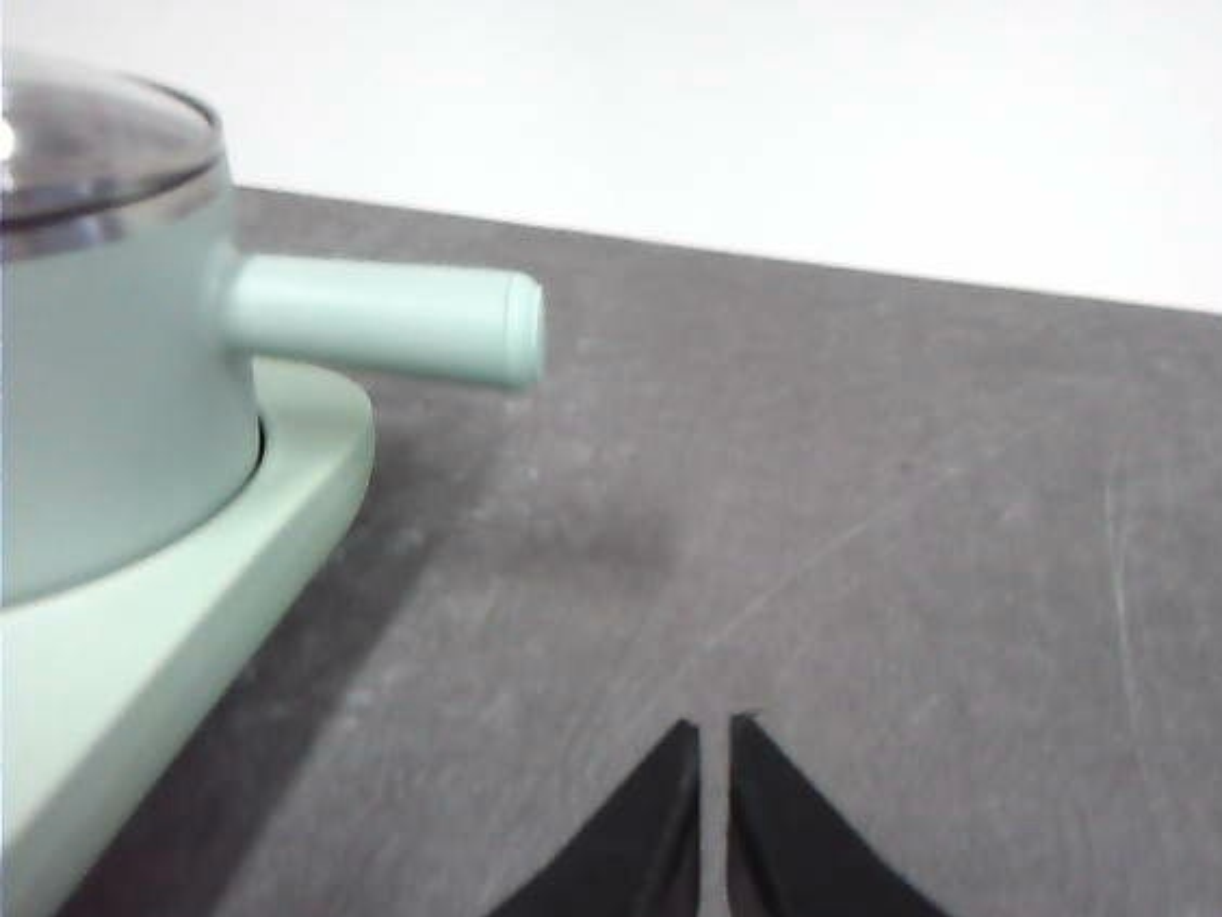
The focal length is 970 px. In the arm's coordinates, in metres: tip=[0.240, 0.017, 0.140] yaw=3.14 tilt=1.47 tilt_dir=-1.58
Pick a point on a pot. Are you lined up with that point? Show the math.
Pot: at (98, 399)
Where the gripper would land if lowered straight down: below the image
Error right in the image ≈ -0.142 m
Error up in the image ≈ 0.119 m
Image right, in the arm's axes = (cos(yaw), sin(yaw)) = (cos(3.14), sin(3.14)) = (-1.000, 0.002)
Image up, in the arm's axes = (-sin(yaw), cos(yaw)) = (-0.002, -1.000)
Move = error right · image right + error up · image up = -0.142 · (-1.000, 0.002) + 0.119 · (-0.002, -1.000) = (0.142, -0.119) m
Target = tip + move = (0.240, 0.017) + (0.142, -0.119) = (0.382, -0.102) m
Length of the move = √(0.142² + (-0.119)²) = 0.185 m
Lined up (within 0.02 m)? 0.185 ≥ 0.02, so no
